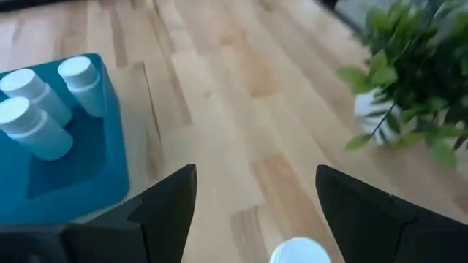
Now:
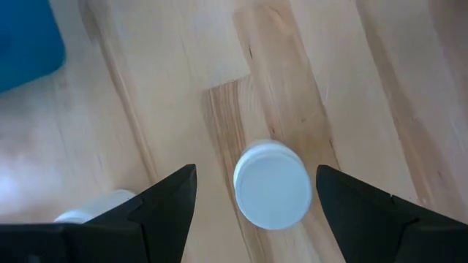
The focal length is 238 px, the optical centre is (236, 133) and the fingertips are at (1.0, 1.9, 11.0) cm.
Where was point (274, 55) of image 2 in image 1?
[281, 187]
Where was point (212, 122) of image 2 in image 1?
[240, 240]
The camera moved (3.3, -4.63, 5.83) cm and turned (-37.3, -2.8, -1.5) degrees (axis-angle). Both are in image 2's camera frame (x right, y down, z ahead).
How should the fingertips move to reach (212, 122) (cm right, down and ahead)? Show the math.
In image 1: (240, 240)
Lens distortion: small
With the camera's turn undone = (240, 240) rotated by (37.3, 2.8, 1.5) degrees = (251, 78)
Shift in y = 78 − 122 = -44 px
Pixels from centre = 78 − 133 = -55 px
Depth = (focal length × move down − pixels from centre × move ahead) ÷ shift = (238 × (-4.63) − (-55) × 5.83) ÷ (-44) = (-1101.94 − (-320.65)) ÷ (-44) = -781.29 ÷ (-44) = 17.8 cm
Right of the camera = (x − centre x) × depth ÷ focal length = (212 − 236) × 17.8 ÷ 238 = -1.8 cm
Down from the camera = (y − centre y) × depth ÷ focal length = (122 − 133) × 17.8 ÷ 238 = -0.8 cm
Offset = (right, down, depth) − fingertips = (-1.8, -0.8, 17.8) − (1.0, 1.9, 11.0) = (-2.8, -2.7, 6.8) cm
Would the fingertips close on that exact spot? no
